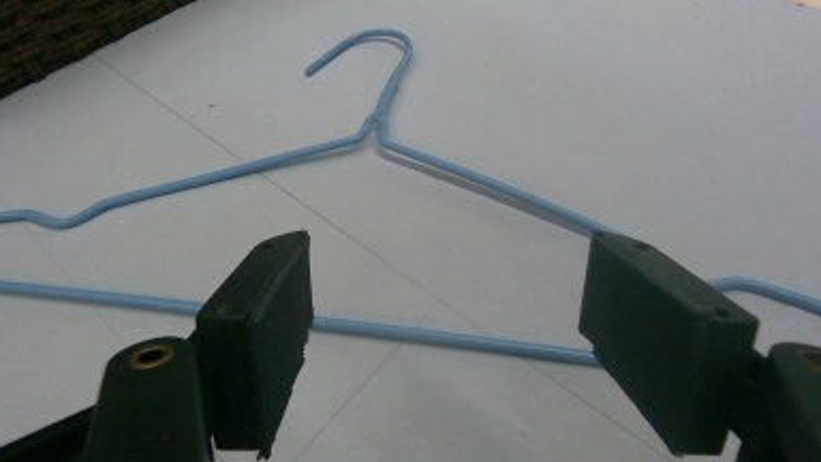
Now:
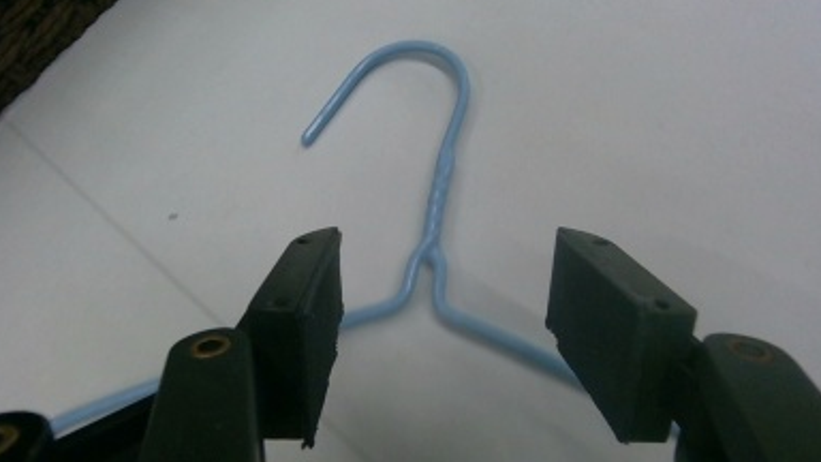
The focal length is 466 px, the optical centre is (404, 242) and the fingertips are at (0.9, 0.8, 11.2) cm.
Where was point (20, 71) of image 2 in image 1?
[117, 26]
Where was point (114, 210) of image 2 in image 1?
[169, 102]
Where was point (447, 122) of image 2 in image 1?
[398, 64]
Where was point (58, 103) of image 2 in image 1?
[137, 49]
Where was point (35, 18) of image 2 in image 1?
out of view
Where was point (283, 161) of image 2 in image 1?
[291, 82]
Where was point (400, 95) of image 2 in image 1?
[372, 58]
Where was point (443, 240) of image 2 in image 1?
[388, 116]
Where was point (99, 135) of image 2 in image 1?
[164, 66]
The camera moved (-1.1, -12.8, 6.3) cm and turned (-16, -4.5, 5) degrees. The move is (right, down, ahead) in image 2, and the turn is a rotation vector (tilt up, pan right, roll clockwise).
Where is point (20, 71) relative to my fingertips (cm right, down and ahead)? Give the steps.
Match in image 1: (117, 26)
Lens distortion: small
With the camera's turn undone = (117, 26) rotated by (16, 4.5, -5) degrees = (94, -113)
Shift in y = -113 - 71 = -184 px
Pixels from centre = -113 - 242 = -355 px
Depth = (focal length * move down - pixels from centre * move ahead) / shift = (466 * (-12.8) - (-355) * 6.3) / (-184) = (-5964.8 - (-2236.5)) / (-184) = -3728.3 / (-184) = 20.3 cm
Right of the camera: about -16.9 cm
Down from the camera: about -7.5 cm
From the fingertips = (right, down, depth) - fingertips = (-16.9, -7.5, 20.3) - (0.9, 0.8, 11.2) = (-17.8, -8.3, 9.1) cm
Between the fingers? no
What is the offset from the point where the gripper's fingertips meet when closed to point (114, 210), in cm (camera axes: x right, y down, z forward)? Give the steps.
Match in image 1: (169, 102)
Lens distortion: small
With the camera's turn undone = (169, 102) rotated by (16, 4.5, -5) degrees = (169, -25)
Shift in y = -25 - 210 = -235 px
Pixels from centre = -25 - 242 = -267 px
Depth = (focal length * move down - pixels from centre * move ahead) / shift = (466 * (-12.8) - (-267) * 6.3) / (-235) = (-5964.8 - (-1682.1)) / (-235) = -4282.7 / (-235) = 18.2 cm
Right of the camera = (x - centre x) * depth / focal length = (114 - 404) * 18.2 / 466 = -11.3 cm
Down from the camera = (y - centre y) * depth / focal length = (210 - 242) * 18.2 / 466 = -1.2 cm
From the fingertips = (right, down, depth) - fingertips = (-11.3, -1.2, 18.2) - (0.9, 0.8, 11.2) = (-12.2, -2.0, 7.0) cm
Between the fingers? no
